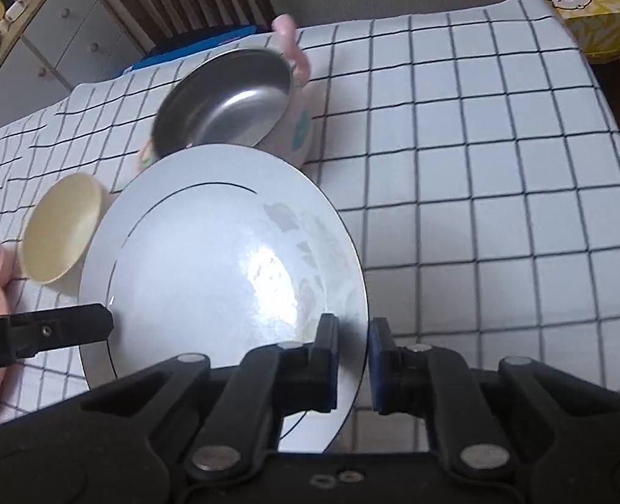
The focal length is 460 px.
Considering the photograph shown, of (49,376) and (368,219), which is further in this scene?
(49,376)

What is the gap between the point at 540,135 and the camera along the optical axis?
0.988 feet

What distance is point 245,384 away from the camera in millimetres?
83

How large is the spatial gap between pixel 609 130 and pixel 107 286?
0.348m

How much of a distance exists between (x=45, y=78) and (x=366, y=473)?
3.741 ft

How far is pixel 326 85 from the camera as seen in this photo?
394 millimetres

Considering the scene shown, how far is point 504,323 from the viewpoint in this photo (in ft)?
0.856

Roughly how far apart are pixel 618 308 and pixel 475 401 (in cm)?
22.9

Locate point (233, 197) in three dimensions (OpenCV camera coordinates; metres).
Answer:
(-0.032, -0.022, 0.189)

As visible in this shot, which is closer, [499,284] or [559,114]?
[499,284]

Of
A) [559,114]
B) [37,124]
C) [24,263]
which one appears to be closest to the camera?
[559,114]

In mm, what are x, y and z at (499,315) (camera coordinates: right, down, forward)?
(116, 41, 264)

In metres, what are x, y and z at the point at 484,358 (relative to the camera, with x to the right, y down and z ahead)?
(0.104, 0.066, 0.257)

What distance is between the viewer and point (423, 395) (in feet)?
0.304

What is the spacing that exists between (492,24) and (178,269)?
1.152 ft

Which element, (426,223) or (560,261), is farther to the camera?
(426,223)

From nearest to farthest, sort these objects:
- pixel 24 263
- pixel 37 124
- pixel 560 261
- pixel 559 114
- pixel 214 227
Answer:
1. pixel 214 227
2. pixel 560 261
3. pixel 559 114
4. pixel 24 263
5. pixel 37 124

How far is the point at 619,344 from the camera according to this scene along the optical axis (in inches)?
8.91

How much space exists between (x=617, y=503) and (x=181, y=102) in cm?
38.2

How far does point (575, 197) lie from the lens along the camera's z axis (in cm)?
27.3

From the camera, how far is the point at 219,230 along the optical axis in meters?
0.192

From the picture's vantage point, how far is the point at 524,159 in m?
0.298

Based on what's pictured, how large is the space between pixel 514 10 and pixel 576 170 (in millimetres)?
195
